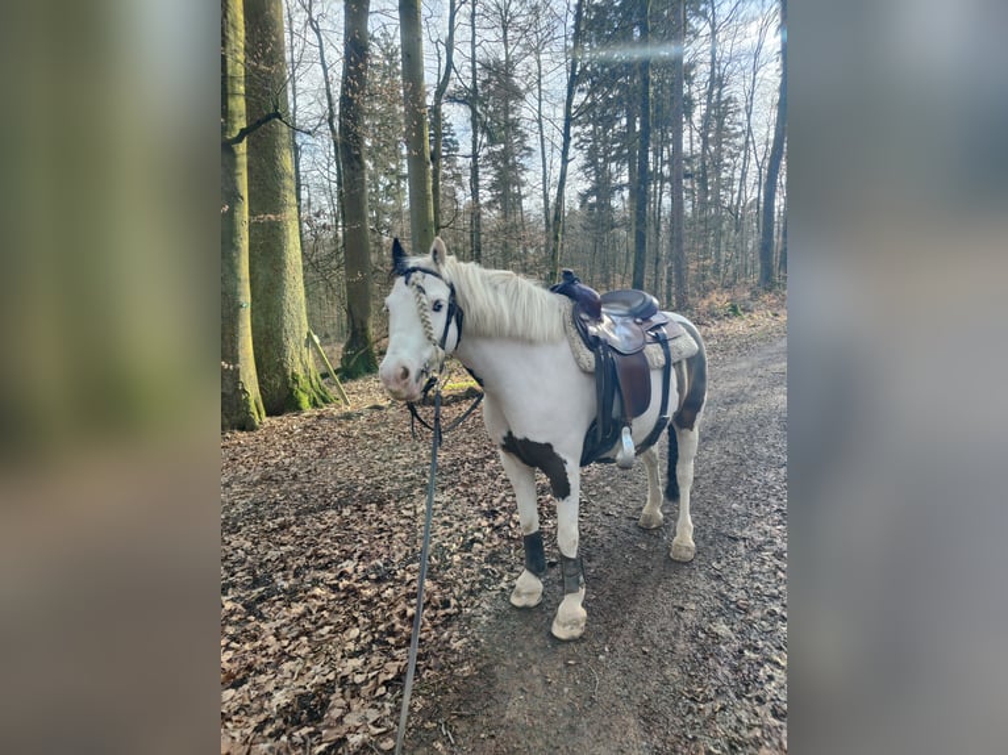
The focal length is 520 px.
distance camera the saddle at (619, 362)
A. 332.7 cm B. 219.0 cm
B

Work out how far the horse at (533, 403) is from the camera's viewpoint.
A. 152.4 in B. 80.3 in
B

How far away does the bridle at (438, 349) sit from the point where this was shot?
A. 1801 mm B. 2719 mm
A

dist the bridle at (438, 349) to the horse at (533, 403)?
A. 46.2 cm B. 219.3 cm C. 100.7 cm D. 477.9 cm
A

